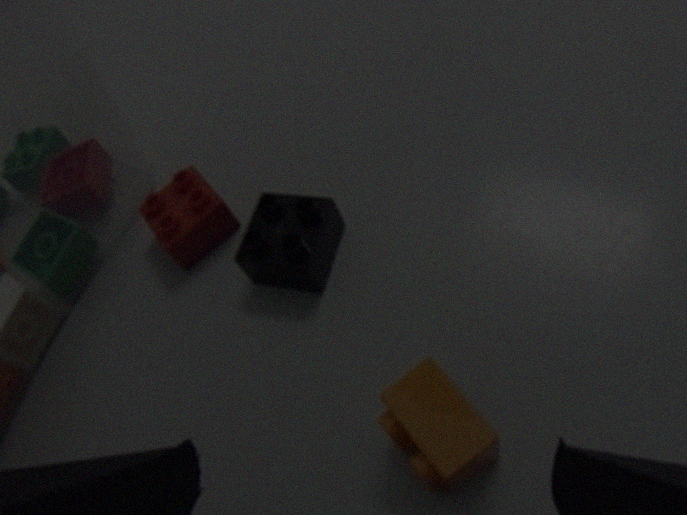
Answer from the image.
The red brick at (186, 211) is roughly 3.2 cm across.
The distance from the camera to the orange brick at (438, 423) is 15.4 cm.
